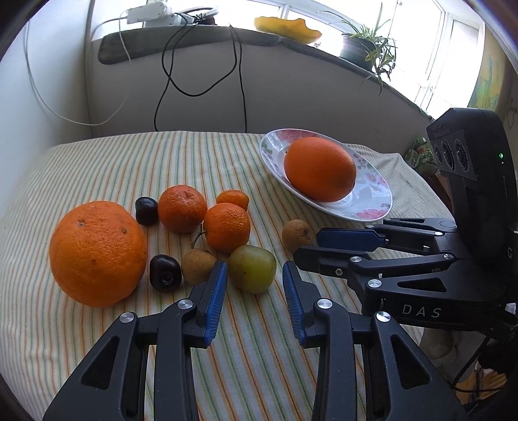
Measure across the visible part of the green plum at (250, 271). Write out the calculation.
Real size: about 3.2 cm
Opposite edges: (245, 292), (257, 246)
Apparent size = sqrt((257 - 245)^2 + (292 - 246)^2) = 48 px
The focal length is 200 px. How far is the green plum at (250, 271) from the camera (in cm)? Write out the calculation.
Depth = focal length * real size / apparent size = 200 * 3.2 / 48 = 13.3 cm
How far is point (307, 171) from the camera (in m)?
0.175
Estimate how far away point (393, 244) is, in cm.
13.1
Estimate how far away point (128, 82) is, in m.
0.308
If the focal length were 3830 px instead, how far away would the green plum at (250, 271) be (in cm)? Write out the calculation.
Depth = focal length * real size / apparent size = 3830 * 3.2 / 48 = 255.3 cm
